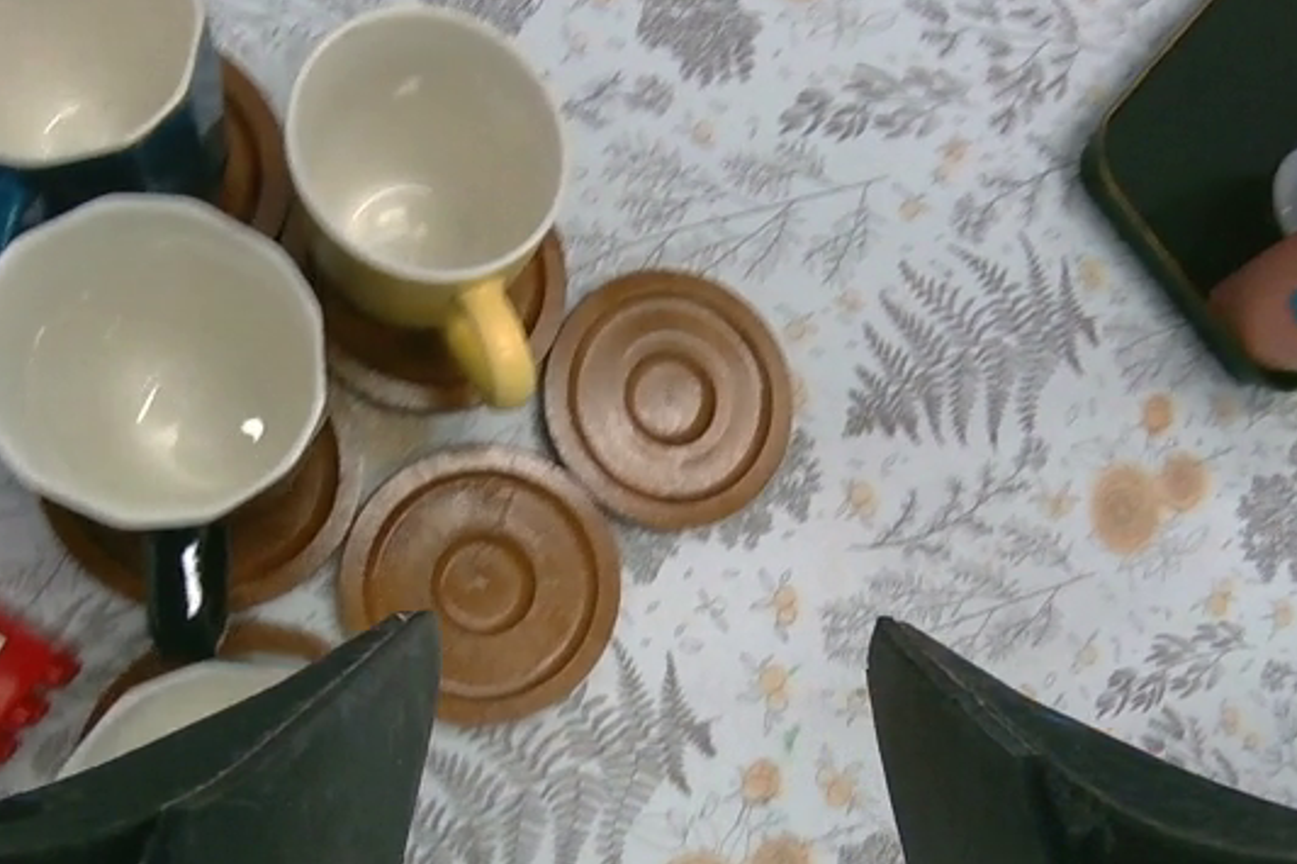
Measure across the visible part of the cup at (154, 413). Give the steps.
Physical size ~ 8.1 cm
Opposite edges: (52, 498), (308, 288)
Apparent size = sqrt((308 - 52)**2 + (498 - 288)**2) = 331 px
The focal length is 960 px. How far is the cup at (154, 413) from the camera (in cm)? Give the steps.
Distance from the camera = focal length * physical size / apparent size = 960 * 8.1 / 331 = 23.5 cm
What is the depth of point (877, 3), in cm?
45.2
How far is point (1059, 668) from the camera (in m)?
0.467
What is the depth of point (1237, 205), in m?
0.515
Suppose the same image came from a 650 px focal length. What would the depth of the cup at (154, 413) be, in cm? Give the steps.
Distance from the camera = focal length * physical size / apparent size = 650 * 8.1 / 331 = 15.9 cm
